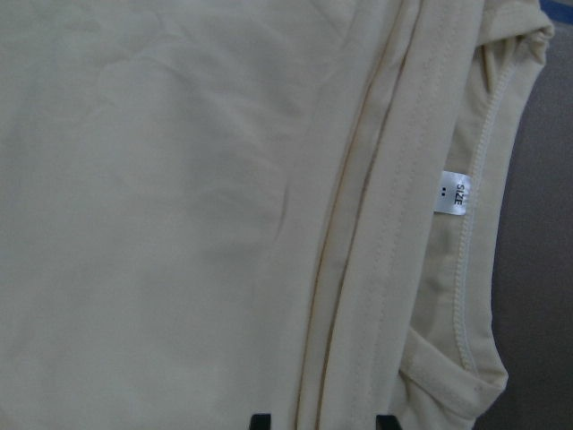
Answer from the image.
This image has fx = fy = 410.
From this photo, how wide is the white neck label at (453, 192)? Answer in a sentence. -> I'd say 0.5 inches.
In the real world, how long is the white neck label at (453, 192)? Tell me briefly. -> 0.8 inches.
